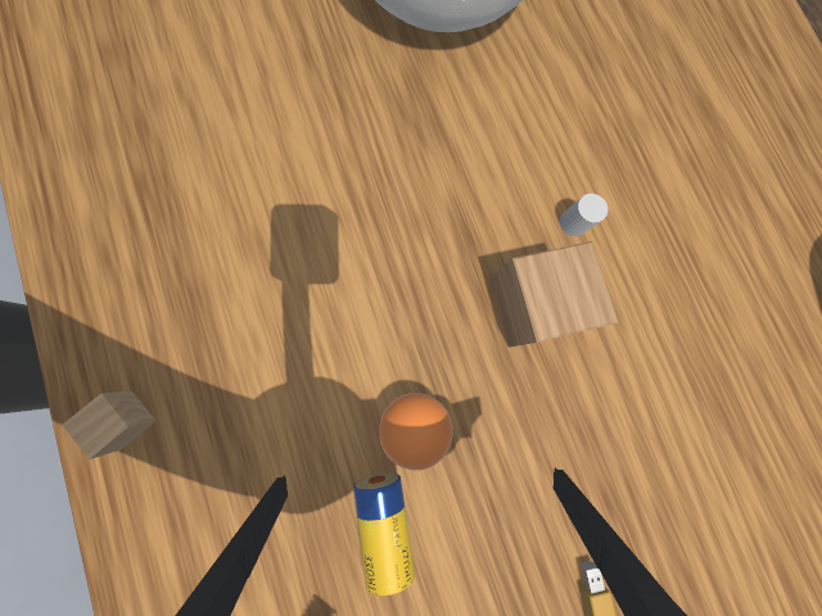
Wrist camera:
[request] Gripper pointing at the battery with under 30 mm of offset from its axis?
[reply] No
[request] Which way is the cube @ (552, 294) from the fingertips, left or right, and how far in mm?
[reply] 70 mm to the right
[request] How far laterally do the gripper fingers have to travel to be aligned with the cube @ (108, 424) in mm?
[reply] 158 mm to the left
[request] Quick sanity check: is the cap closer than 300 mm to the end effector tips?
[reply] Yes
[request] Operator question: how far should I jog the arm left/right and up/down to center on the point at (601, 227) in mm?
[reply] 125 mm to the right, 102 mm up
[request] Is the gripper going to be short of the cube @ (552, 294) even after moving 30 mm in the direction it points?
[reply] Yes
